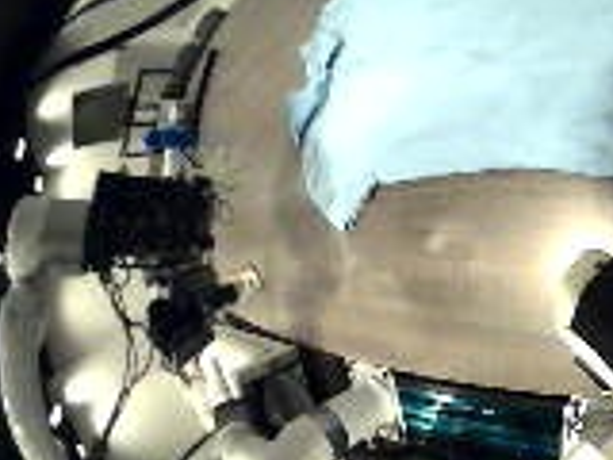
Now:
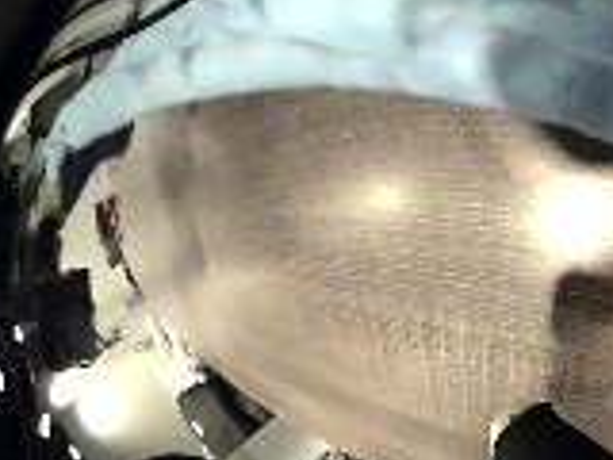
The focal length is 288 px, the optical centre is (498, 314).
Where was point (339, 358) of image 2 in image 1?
[450, 295]
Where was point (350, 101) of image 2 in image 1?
[477, 184]
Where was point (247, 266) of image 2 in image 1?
[395, 252]
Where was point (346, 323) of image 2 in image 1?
[461, 274]
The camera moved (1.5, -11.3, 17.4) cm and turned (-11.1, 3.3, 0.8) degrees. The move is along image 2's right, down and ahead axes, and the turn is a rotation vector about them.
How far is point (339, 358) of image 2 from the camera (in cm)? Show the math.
Same point in image 1: (450, 295)
Lens distortion: too large to triangulate
Estimated depth ≈ 15.5 cm
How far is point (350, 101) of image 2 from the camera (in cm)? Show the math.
Same point in image 1: (477, 184)
Lens distortion: too large to triangulate
Estimated depth ≈ 8.6 cm
